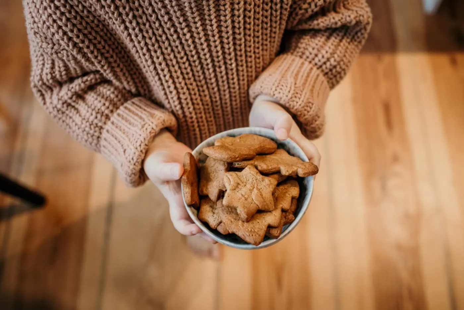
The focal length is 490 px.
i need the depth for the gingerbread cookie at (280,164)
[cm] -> approx. 46.6 cm
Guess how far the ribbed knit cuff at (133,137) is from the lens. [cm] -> approx. 52.6 cm
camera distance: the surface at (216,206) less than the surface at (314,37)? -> yep
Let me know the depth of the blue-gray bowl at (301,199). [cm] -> approx. 47.5 cm
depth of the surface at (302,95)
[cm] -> approx. 53.0 cm
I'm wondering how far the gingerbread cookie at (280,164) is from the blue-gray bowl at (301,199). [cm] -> approx. 4.1 cm
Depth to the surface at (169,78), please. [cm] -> approx. 51.8 cm
